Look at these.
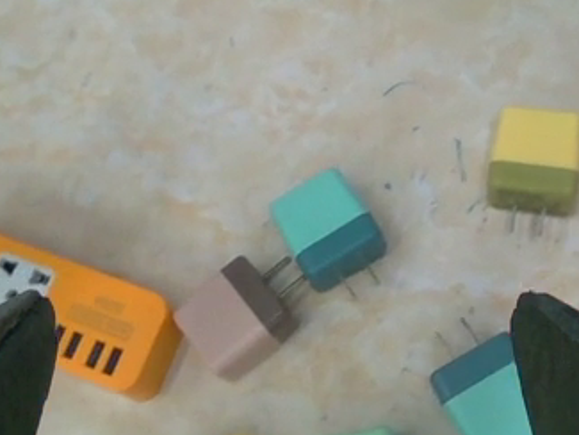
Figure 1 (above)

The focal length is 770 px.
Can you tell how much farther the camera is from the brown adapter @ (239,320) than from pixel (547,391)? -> The brown adapter @ (239,320) is farther by 22.7 cm.
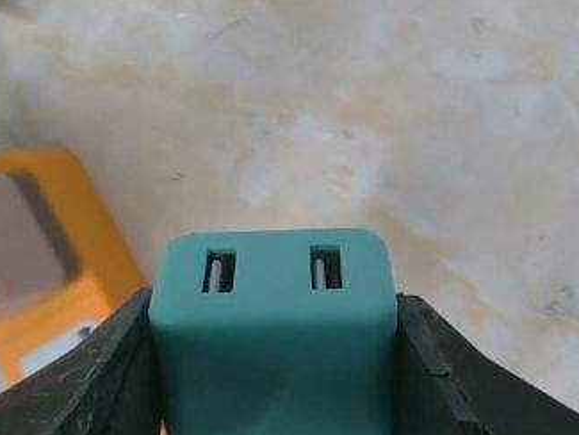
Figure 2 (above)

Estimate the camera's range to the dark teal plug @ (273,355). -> Somewhere near 12.5 cm.
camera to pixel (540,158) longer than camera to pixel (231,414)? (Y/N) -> Y
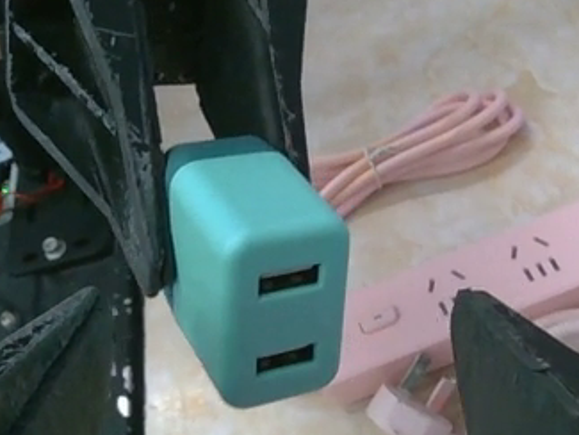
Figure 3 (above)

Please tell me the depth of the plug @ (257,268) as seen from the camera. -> Approximately 13.7 cm.
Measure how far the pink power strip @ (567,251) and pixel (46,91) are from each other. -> approx 25.0 cm
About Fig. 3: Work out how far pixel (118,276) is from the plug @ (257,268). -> approx 33.9 cm
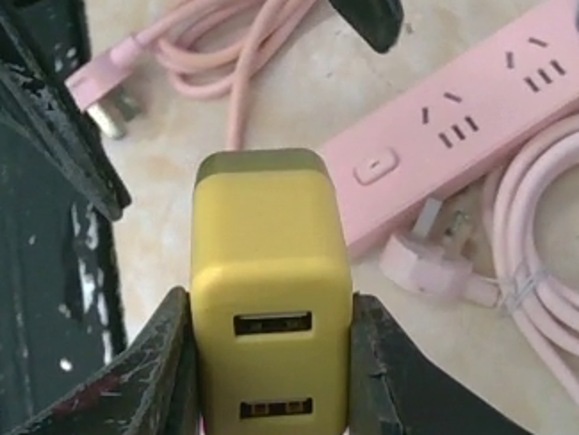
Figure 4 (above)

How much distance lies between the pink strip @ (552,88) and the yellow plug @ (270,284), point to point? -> Roughly 22.8 cm.
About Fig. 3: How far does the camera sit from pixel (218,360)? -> Depth: 14.7 cm.
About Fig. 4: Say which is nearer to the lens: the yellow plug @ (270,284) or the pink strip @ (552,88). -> The yellow plug, I think.
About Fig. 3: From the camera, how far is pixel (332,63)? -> Around 50.9 cm.
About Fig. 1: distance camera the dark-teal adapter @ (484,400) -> Around 31.6 cm.
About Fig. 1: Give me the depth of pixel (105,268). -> 41.0 cm.
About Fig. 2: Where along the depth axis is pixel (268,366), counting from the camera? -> Somewhere near 12.5 cm.
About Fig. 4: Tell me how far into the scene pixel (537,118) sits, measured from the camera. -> 30.6 cm.
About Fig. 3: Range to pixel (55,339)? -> Maybe 11.4 cm.
